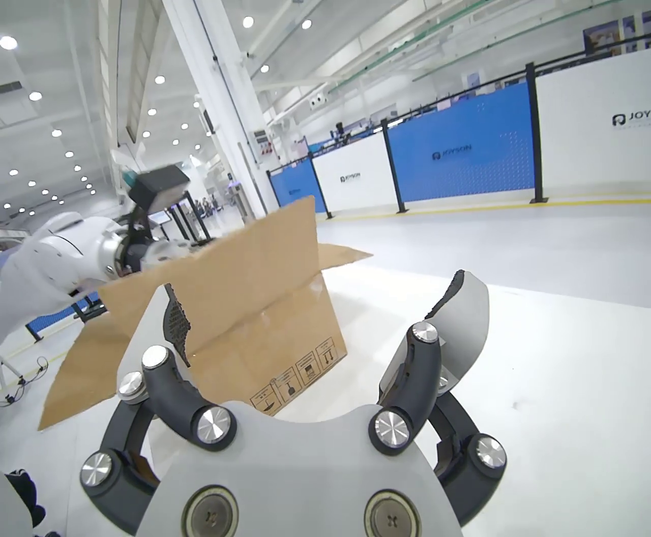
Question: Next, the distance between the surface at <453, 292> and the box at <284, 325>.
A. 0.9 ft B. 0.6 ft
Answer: A

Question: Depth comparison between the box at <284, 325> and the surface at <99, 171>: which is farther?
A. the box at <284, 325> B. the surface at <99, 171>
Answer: B

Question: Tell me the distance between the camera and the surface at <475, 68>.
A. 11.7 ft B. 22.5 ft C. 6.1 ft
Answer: A

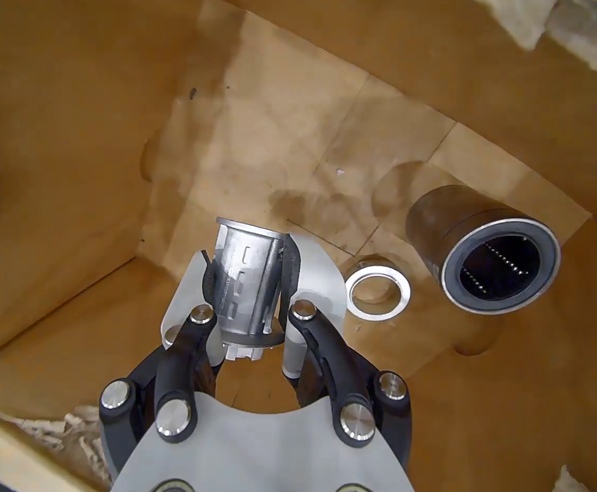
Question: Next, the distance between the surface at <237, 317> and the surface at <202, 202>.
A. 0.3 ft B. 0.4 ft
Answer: B

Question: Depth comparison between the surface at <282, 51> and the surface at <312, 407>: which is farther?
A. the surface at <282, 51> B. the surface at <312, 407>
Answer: A

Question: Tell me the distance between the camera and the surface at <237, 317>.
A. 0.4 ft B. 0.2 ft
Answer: A

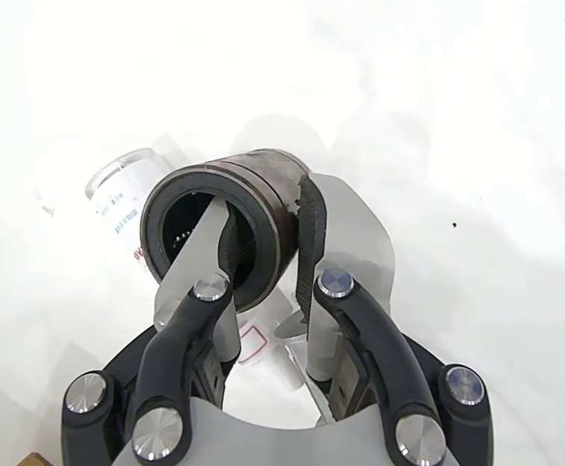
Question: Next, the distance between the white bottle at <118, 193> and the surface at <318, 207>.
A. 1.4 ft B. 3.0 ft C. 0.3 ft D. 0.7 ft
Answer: C

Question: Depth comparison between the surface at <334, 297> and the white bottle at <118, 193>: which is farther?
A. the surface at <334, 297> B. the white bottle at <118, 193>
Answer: B

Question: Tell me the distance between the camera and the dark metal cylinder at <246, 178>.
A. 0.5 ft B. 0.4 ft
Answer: B

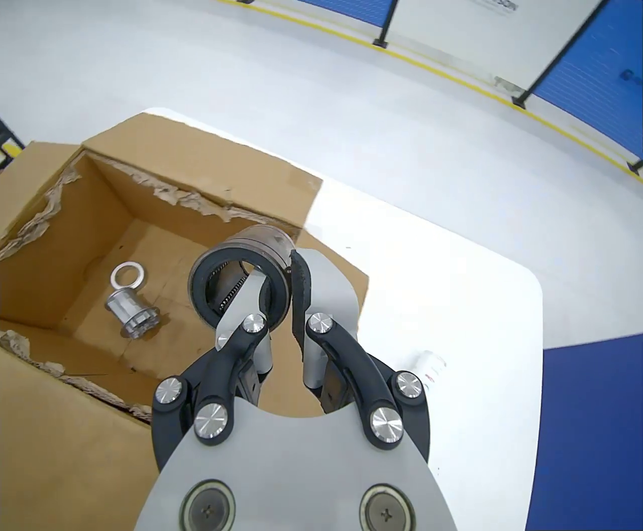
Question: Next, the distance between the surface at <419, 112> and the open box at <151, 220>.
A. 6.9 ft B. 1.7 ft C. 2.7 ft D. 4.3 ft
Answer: A

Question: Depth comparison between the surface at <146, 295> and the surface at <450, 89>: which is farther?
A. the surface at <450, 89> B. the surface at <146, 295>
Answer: A

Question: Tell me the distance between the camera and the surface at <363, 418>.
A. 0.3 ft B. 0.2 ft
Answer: B

